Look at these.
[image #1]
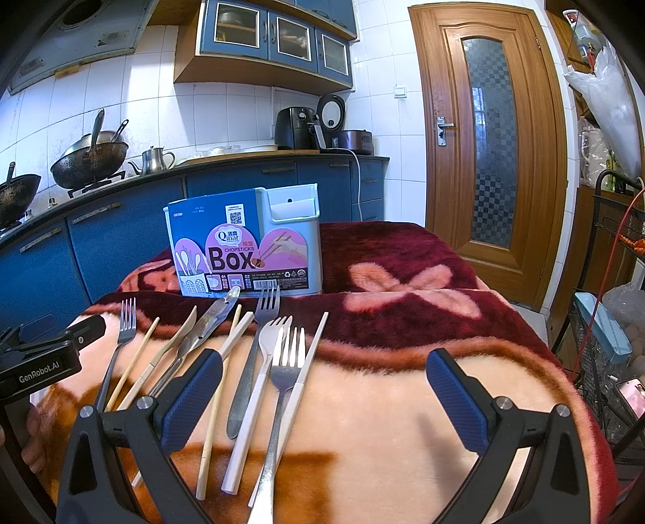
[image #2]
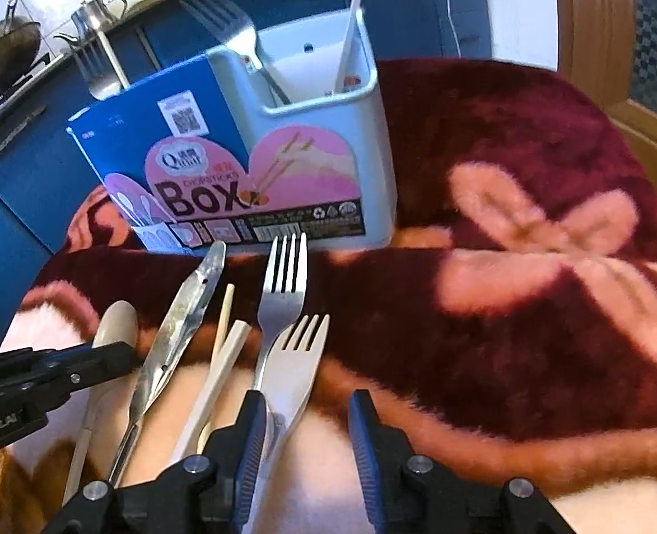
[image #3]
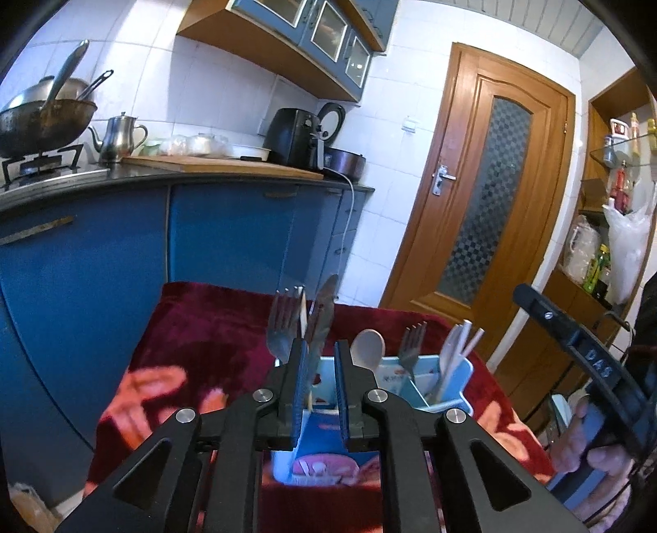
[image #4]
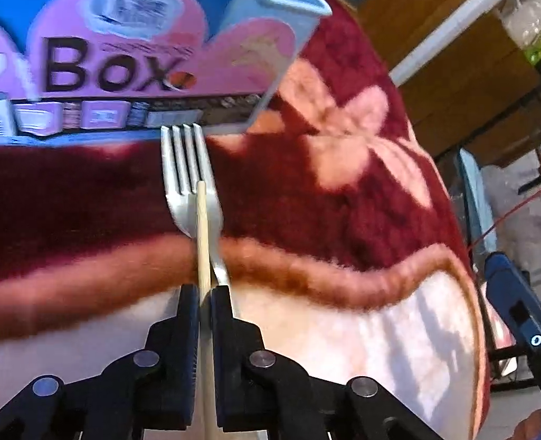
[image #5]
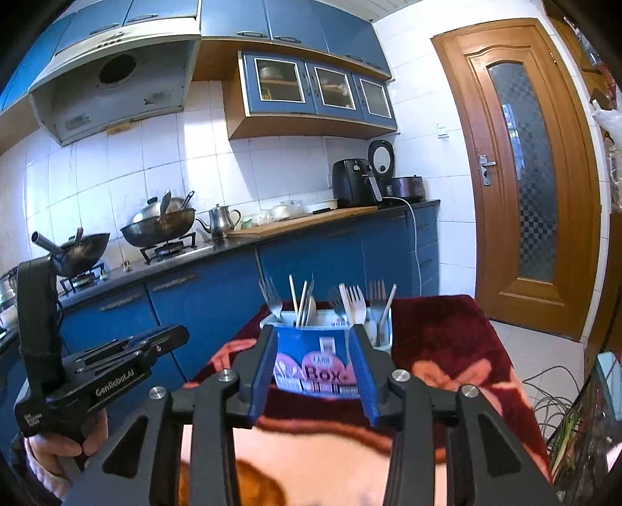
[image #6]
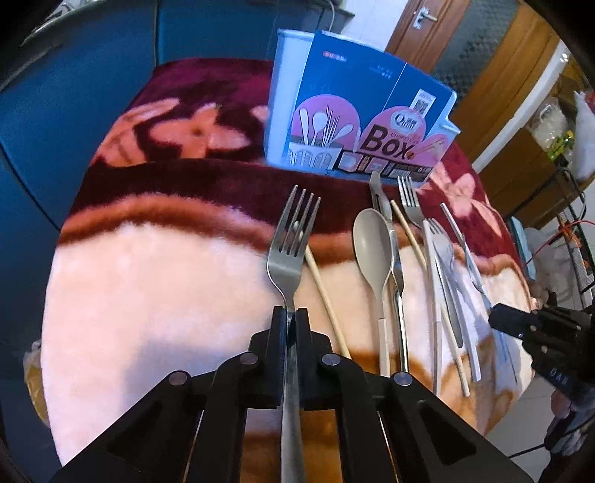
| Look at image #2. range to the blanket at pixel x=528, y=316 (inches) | 5.3 |
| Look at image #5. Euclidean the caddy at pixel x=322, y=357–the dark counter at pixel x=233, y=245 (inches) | 20.0 |
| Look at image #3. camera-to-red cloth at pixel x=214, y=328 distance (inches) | 13.4 |
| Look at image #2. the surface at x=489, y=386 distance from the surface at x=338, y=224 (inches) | 4.3 |
